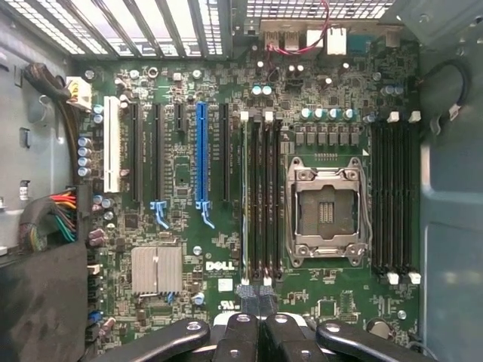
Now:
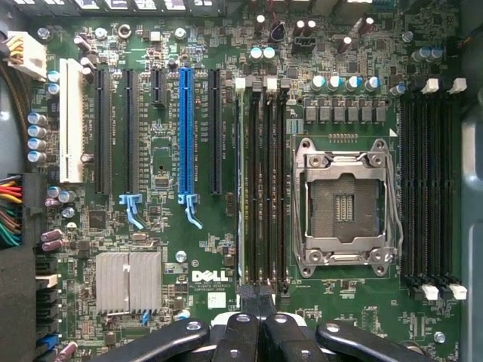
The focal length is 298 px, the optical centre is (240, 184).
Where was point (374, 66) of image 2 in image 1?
[350, 100]
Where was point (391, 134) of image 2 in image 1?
[364, 153]
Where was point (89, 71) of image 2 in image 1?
[126, 105]
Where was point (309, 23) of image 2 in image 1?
[299, 67]
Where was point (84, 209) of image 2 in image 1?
[121, 213]
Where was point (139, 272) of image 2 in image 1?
[165, 262]
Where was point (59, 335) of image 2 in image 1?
[101, 313]
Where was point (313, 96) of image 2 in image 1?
[302, 123]
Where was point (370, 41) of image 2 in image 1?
[347, 79]
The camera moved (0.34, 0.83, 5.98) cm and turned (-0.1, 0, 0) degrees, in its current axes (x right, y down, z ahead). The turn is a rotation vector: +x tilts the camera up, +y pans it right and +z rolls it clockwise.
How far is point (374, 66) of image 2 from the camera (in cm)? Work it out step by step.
Match in image 1: (350, 100)
Lens distortion: small
Corrected for the turn = (350, 100) rotated by (0.1, 0, 0) degrees = (350, 99)
Disparity in y = 99 - 66 = 33 px
Pixels from centre = 99 - 184 = -85 px
Depth = (focal length * move down - pixels from centre * move ahead) / disparity = (298 * 0.83 - (-85) * 5.98) / 33 = (247.34 - (-508.3)) / 33 = 755.64 / 33 = 22.9 cm
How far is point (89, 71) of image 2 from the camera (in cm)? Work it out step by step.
Match in image 1: (126, 105)
Lens distortion: small
Corrected for the turn = (126, 105) rotated by (0.1, 0, 0) degrees = (126, 104)
Disparity in x = 126 - 89 = 37 px
Pixels from centre = 126 - 240 = -114 px
Depth = (focal length * move right - pixels from centre * move ahead) / disparity = (298 * 0.34 - (-114) * 5.98) / 37 = (101.32 - (-681.72)) / 37 = 783.04 / 37 = 21.2 cm
